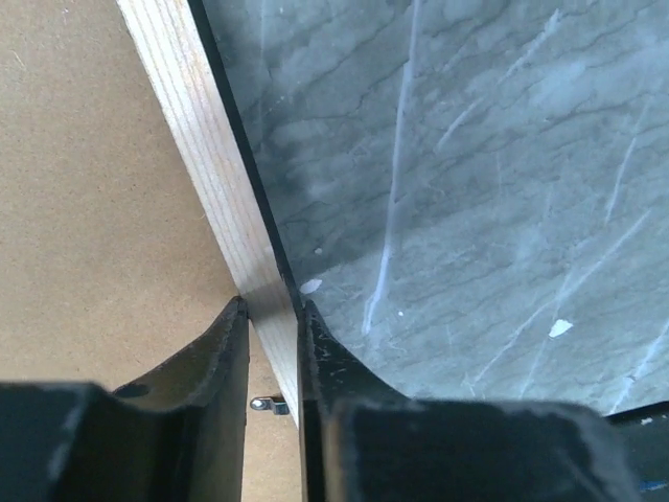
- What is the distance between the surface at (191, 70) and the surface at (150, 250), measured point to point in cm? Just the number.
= 6.3
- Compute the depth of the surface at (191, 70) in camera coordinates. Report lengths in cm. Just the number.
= 11.2
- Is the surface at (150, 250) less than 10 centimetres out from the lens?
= nope
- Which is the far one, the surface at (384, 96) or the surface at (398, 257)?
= surface at (398, 257)
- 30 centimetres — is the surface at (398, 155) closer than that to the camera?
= yep
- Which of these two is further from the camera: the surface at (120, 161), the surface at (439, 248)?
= surface at (439, 248)
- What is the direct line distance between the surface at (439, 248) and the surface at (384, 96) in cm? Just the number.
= 5.8
